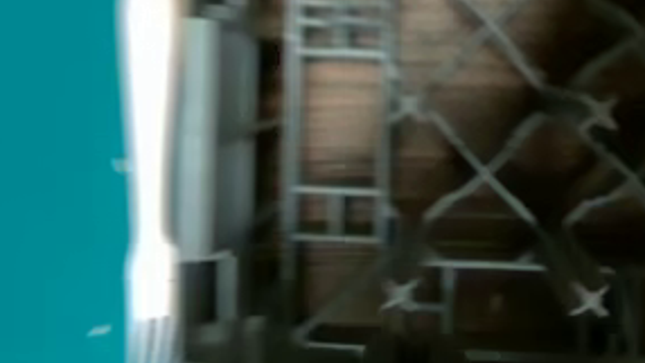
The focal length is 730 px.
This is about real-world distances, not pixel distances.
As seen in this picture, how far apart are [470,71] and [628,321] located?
114mm

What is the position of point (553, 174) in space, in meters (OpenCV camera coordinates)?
(0.089, -0.002, 0.276)

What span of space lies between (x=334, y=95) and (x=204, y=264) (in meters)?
0.097

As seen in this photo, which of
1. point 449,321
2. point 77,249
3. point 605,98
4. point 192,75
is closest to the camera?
point 192,75

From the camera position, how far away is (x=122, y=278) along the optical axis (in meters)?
0.314

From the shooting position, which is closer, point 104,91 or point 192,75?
point 192,75

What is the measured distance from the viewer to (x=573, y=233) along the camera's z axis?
0.276 metres

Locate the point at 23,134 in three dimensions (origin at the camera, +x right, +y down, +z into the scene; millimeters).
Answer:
(-120, -20, 312)

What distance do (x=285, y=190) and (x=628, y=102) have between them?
13.6 centimetres

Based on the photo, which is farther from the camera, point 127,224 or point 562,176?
point 127,224

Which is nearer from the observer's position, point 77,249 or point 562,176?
point 562,176

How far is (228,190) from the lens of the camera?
21.8 cm

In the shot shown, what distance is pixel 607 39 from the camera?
0.265 metres

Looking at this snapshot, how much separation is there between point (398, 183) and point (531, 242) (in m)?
0.056

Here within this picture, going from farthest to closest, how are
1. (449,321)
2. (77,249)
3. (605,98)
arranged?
(77,249) → (449,321) → (605,98)

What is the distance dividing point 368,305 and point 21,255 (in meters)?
0.144

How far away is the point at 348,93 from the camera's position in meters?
0.285

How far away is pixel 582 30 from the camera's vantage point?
0.267 meters

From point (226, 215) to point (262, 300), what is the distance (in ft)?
0.174

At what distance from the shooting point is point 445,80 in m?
0.278

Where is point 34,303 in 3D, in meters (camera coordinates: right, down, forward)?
(-0.116, 0.049, 0.322)

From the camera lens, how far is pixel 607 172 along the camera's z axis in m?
0.272

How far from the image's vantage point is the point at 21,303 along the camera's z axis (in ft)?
1.058
